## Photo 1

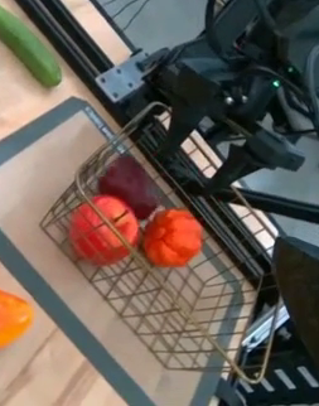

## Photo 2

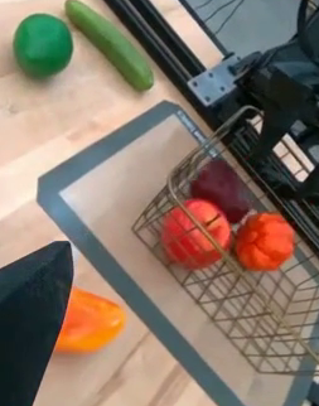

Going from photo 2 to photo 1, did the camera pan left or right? Right.
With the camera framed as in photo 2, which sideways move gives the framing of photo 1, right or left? Right.
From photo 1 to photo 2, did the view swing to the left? Yes.
